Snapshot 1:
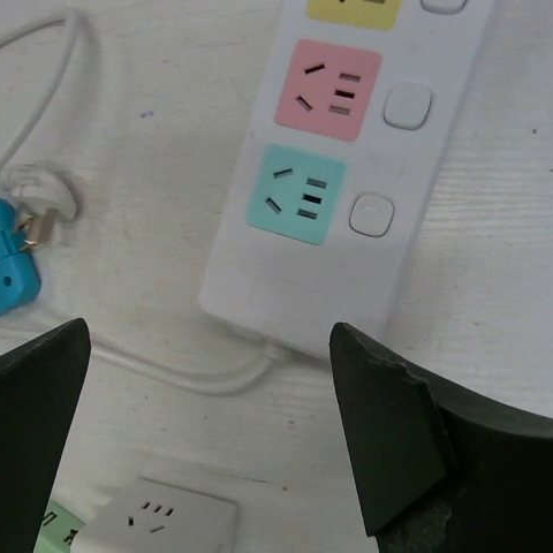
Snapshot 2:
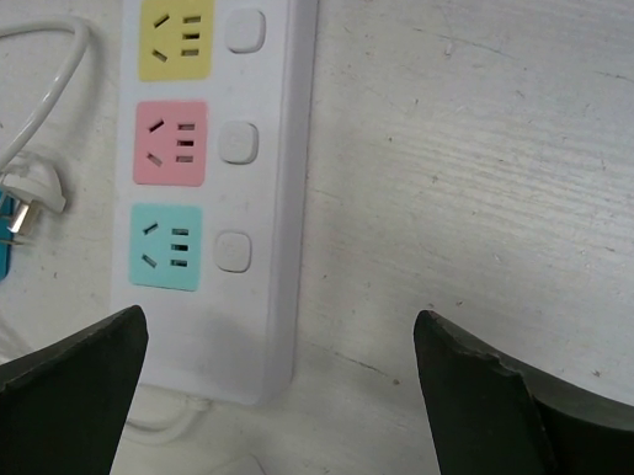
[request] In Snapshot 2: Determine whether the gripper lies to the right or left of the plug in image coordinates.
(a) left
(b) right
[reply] (b)
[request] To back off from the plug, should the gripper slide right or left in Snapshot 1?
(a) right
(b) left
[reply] (a)
